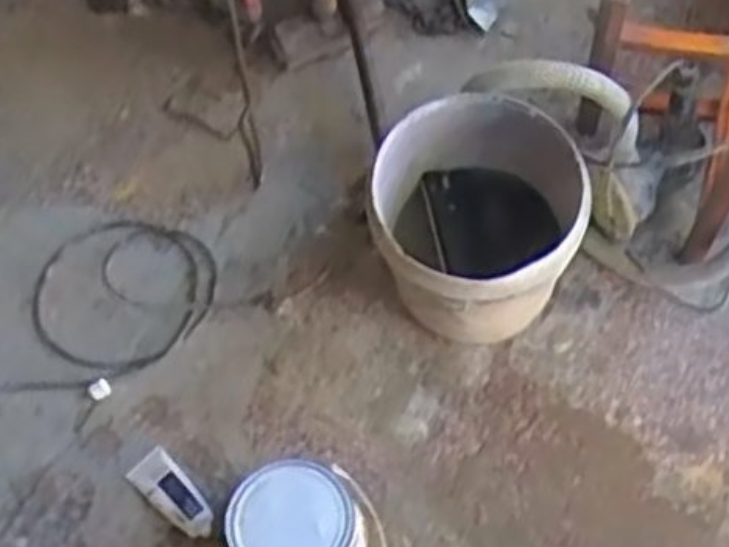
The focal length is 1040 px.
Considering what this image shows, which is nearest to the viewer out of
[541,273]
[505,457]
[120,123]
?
[541,273]

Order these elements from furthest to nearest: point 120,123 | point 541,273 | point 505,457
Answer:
point 120,123, point 505,457, point 541,273

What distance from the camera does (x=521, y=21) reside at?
1620 mm

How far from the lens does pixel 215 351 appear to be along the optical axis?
1426 mm

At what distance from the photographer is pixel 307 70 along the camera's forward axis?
1565 millimetres

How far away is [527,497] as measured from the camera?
4.339 feet

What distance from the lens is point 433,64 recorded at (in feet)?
5.293

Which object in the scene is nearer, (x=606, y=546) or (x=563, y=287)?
(x=606, y=546)

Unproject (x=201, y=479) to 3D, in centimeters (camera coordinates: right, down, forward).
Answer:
(-21.2, 27.1, 138.2)

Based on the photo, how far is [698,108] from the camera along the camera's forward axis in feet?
4.614

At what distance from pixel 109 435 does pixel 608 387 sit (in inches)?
26.45

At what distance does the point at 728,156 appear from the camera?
1.172 m

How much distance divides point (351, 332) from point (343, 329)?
0.046ft

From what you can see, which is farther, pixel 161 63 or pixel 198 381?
pixel 161 63

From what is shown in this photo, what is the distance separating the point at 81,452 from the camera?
141.6cm

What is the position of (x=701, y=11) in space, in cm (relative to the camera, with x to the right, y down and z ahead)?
(52.6, -40.9, 159.1)

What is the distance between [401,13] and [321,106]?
0.219m

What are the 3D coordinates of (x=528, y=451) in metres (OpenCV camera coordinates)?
(0.217, 0.234, 1.343)

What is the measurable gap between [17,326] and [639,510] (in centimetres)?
88.6

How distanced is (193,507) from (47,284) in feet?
1.301

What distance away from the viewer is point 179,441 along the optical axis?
4.611ft

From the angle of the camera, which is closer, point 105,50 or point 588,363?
point 588,363

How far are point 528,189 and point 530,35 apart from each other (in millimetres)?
361
